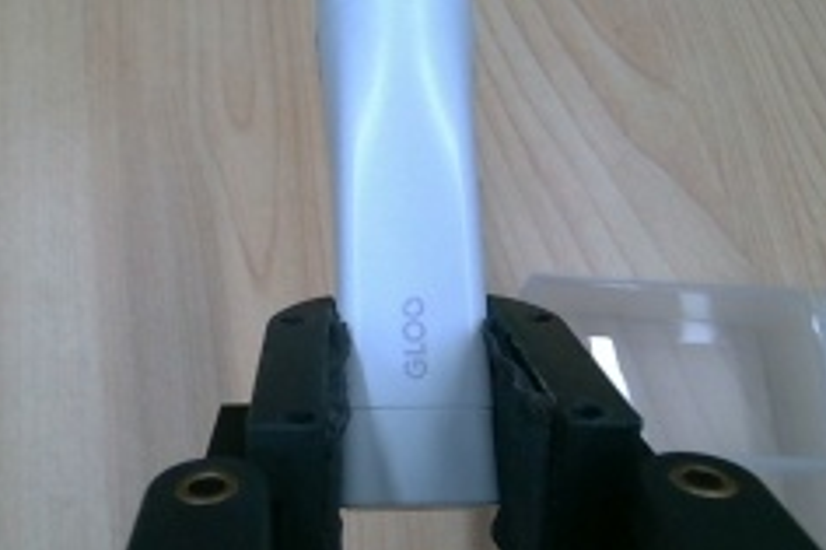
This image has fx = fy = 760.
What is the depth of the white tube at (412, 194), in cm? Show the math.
Actual size ≈ 1.9 cm
Edges: (337, 198), (477, 192)
Size in the image = sqrt((477 - 337)^2 + (198 - 192)^2) = 140 px
Distance = focal length * actual size / size in the image = 760 * 1.9 / 140 = 10.3 cm
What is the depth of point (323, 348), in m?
0.089
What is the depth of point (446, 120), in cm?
10.7
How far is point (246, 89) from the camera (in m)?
0.222
